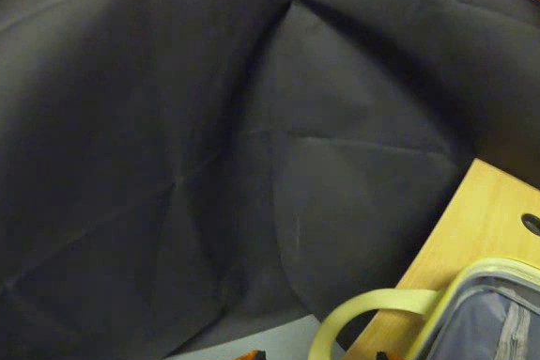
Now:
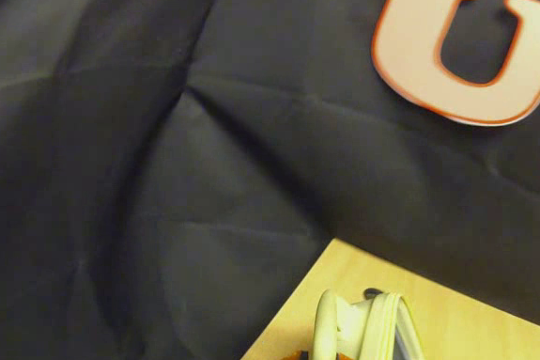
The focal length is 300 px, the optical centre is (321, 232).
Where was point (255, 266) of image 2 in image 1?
[386, 192]
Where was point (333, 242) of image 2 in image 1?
[476, 163]
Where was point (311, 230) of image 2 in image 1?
[449, 149]
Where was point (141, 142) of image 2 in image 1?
[249, 48]
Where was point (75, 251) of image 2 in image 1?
[170, 172]
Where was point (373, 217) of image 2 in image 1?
[525, 134]
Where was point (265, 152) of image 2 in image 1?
[398, 57]
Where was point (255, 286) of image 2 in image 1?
[384, 216]
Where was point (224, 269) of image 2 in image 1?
[349, 195]
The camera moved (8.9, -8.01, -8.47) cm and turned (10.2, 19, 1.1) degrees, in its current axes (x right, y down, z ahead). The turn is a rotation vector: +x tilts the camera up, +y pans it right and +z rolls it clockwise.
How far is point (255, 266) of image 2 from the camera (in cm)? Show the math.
Match in image 1: (386, 192)
Lens distortion: too large to triangulate
Estimated depth ≈ 74.3 cm
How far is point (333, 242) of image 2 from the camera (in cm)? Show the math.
Match in image 1: (476, 163)
Lens distortion: too large to triangulate
Estimated depth ≈ 73.7 cm
